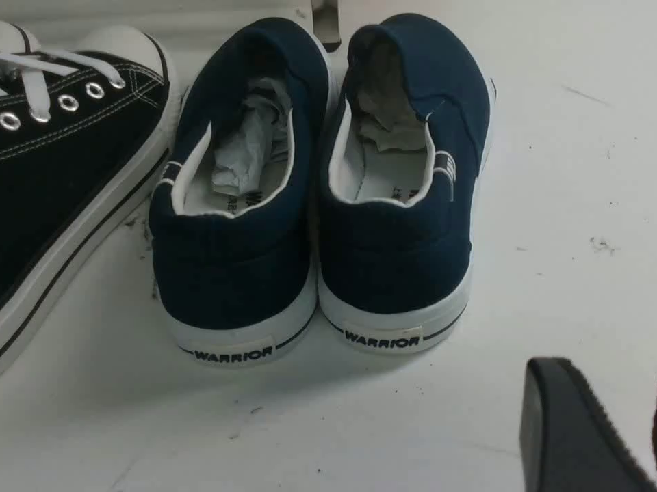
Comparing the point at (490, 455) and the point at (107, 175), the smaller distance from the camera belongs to the point at (490, 455).
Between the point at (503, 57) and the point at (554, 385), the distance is 419 millimetres.
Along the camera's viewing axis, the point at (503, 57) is 470 millimetres out.
